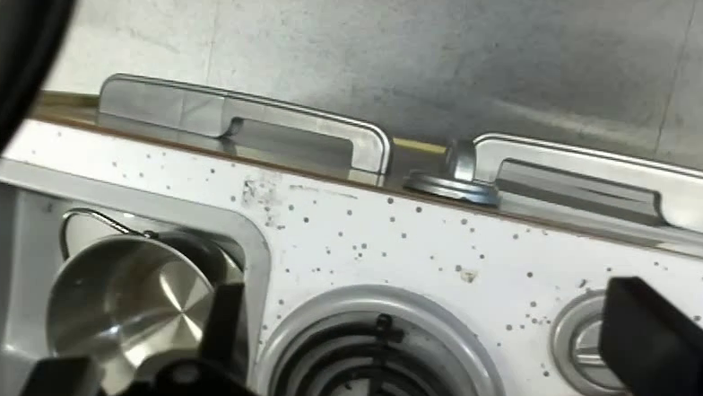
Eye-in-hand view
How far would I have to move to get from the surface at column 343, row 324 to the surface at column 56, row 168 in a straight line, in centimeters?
20.1
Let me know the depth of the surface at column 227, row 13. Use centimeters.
102.4
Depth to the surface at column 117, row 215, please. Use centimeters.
40.0
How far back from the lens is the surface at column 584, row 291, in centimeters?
31.7
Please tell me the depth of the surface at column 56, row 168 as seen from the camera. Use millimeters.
393
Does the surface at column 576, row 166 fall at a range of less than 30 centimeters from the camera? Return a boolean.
False
